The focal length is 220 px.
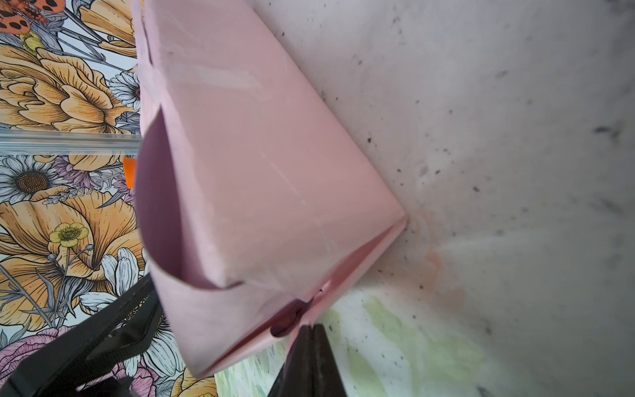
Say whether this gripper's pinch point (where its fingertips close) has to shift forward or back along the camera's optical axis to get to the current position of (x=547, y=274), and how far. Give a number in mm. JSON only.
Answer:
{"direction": "back", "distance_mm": 31}

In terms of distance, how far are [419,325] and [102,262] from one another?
2.487ft

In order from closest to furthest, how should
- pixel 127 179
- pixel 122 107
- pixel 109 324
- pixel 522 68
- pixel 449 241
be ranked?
pixel 522 68, pixel 449 241, pixel 109 324, pixel 127 179, pixel 122 107

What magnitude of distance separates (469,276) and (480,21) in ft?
0.252

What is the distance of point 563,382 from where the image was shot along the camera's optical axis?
2.50 inches

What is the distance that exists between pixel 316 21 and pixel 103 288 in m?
0.740

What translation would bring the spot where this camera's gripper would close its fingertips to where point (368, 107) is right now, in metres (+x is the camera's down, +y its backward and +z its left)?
(-0.094, -0.007, -0.027)

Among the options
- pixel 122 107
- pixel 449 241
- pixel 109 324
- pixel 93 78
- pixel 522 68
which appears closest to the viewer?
pixel 522 68

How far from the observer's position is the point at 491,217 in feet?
0.236

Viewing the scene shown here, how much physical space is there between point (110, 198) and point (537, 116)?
83.2 cm

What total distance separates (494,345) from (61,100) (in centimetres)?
79.5

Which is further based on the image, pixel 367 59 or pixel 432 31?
pixel 367 59

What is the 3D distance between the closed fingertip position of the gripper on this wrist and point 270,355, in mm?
184

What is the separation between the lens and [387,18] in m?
0.089

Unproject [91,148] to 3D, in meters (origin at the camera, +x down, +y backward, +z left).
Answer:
(-0.162, -0.615, 0.610)

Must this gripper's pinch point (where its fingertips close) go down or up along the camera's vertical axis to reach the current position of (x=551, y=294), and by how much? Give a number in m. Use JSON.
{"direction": "up", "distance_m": 0.028}

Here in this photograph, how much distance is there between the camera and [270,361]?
0.245 metres

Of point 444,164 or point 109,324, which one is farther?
point 109,324

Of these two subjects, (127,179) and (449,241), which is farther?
(127,179)

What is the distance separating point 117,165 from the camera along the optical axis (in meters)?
0.647

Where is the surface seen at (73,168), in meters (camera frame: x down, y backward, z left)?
(-0.107, -0.592, 0.635)

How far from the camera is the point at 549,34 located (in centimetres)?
5.7

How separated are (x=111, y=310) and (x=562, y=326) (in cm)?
20.0

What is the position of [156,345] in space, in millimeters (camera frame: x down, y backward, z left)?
(329, -577, 404)

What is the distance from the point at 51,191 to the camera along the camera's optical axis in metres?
0.558

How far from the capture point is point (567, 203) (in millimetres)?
59

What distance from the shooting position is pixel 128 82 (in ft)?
1.646
